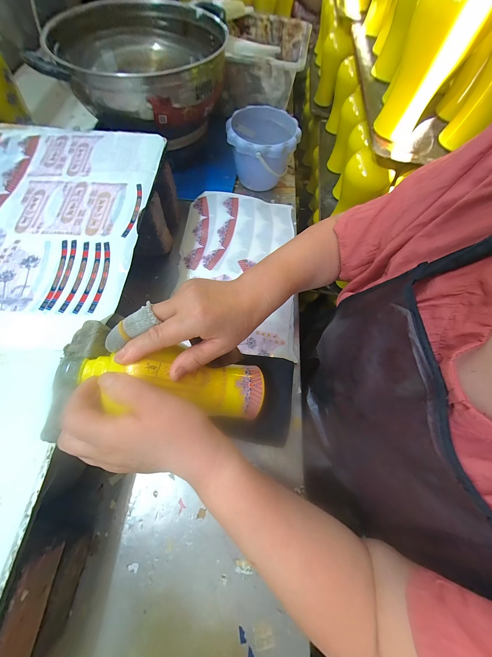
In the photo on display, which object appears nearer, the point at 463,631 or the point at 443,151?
the point at 463,631

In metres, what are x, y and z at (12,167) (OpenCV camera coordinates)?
(-0.379, -0.262, 0.360)

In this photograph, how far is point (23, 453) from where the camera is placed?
8.68 inches

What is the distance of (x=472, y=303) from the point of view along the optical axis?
17.5 centimetres

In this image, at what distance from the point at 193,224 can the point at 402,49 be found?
606 millimetres

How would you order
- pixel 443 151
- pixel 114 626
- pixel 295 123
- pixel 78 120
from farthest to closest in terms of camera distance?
pixel 78 120, pixel 295 123, pixel 443 151, pixel 114 626

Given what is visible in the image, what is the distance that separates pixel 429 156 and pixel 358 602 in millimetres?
614

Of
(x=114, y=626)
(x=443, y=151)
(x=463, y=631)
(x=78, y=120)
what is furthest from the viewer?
(x=78, y=120)

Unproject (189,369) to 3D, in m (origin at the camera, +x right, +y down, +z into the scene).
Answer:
(-0.054, 0.039, 0.212)

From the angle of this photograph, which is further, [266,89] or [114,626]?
[266,89]

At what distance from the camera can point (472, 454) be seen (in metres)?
0.160

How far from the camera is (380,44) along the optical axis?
55.3 centimetres

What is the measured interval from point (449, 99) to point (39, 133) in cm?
77.0

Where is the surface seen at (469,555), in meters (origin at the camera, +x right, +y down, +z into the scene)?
(0.161, 0.163, 0.159)

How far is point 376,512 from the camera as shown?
0.766 feet

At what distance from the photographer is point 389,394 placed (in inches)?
7.92

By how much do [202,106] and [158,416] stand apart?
57.8cm

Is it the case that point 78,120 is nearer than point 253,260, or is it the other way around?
point 253,260

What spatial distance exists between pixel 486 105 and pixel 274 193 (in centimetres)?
38.0

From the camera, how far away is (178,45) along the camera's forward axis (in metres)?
0.522

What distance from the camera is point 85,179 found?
35.5cm

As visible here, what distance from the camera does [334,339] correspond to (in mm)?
278

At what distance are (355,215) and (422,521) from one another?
1.077ft
